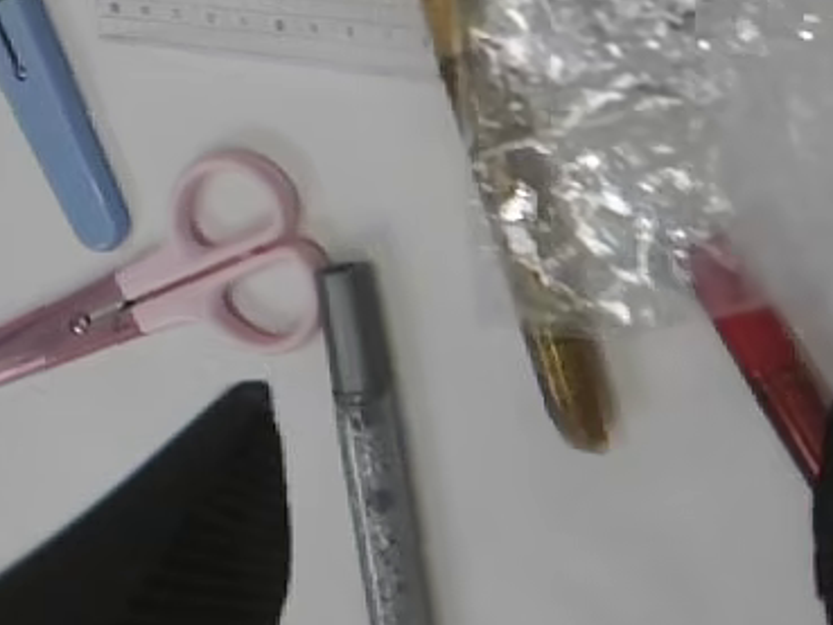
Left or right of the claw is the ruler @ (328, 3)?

Left, judging by the image.

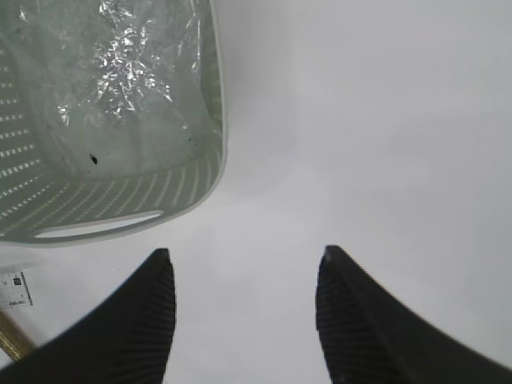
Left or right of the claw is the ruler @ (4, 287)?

Left, judging by the image.

